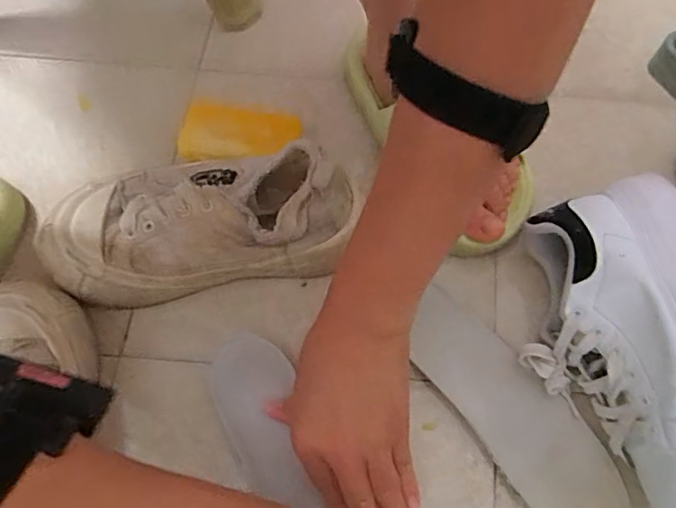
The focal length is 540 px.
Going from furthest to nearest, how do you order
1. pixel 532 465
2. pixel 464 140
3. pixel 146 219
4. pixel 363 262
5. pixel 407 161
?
pixel 146 219
pixel 532 465
pixel 363 262
pixel 407 161
pixel 464 140

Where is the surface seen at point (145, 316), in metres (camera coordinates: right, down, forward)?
(-0.155, 0.052, 0.454)

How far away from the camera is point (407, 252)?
28.1 cm

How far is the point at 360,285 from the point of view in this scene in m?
0.310

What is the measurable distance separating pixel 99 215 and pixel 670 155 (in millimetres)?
496

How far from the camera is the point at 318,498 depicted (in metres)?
0.375

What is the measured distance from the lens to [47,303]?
412 millimetres

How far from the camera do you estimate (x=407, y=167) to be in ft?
0.889

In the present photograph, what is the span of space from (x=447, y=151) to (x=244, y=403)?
0.836ft

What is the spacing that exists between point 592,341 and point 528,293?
0.254ft

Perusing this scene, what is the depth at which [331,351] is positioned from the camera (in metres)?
0.331

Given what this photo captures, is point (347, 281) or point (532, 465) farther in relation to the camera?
point (532, 465)

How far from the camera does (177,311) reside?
0.451 metres

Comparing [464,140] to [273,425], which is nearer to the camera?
[464,140]

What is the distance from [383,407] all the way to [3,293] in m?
0.288

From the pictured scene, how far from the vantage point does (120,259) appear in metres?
0.424

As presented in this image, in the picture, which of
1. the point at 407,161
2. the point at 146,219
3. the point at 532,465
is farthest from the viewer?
the point at 146,219

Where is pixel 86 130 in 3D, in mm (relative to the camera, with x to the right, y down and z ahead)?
(-232, -114, 541)

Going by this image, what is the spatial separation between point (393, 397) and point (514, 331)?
0.145 metres

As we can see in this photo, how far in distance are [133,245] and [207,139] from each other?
14.0 cm

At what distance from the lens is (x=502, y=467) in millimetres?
380

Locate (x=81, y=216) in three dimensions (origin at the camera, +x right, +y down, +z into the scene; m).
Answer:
(-0.194, -0.027, 0.437)

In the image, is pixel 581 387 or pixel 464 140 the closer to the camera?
pixel 464 140
